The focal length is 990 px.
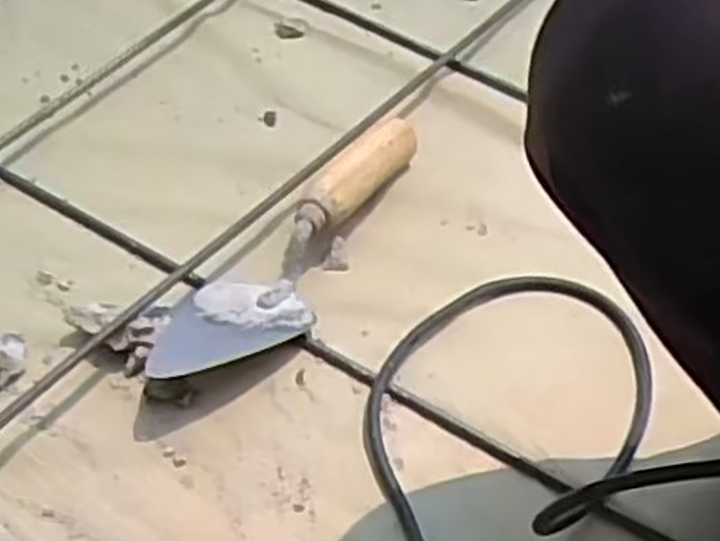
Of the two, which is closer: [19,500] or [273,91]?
[19,500]

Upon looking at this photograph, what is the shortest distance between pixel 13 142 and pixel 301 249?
21.3cm

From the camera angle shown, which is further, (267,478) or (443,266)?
(443,266)

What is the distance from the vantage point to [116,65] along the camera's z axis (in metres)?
0.712

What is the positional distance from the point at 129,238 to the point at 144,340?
0.307ft

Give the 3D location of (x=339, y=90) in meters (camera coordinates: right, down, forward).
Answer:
(-0.015, -0.129, 0.732)

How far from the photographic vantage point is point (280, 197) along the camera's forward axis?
62.9cm

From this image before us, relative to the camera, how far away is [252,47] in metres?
0.747

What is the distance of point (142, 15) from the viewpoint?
76.3 cm

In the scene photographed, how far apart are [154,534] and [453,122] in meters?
0.362

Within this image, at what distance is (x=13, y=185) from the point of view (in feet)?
2.127

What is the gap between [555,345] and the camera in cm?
60.7

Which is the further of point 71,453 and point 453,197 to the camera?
point 453,197

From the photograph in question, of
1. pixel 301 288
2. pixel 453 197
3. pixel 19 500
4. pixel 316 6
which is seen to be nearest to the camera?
pixel 19 500

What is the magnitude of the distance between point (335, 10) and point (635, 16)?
1.639ft

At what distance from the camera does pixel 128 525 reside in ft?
1.692

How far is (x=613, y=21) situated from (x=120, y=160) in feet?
1.437

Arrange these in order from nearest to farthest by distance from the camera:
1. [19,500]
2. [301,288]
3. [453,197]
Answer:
[19,500] < [301,288] < [453,197]

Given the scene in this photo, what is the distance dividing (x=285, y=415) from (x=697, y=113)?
33.4cm

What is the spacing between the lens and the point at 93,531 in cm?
51.2

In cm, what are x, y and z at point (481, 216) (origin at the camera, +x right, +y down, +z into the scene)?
(8.1, -3.6, 67.3)

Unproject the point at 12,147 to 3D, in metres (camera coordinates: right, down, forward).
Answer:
(-0.230, -0.081, 0.659)

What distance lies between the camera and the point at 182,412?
22.03 inches
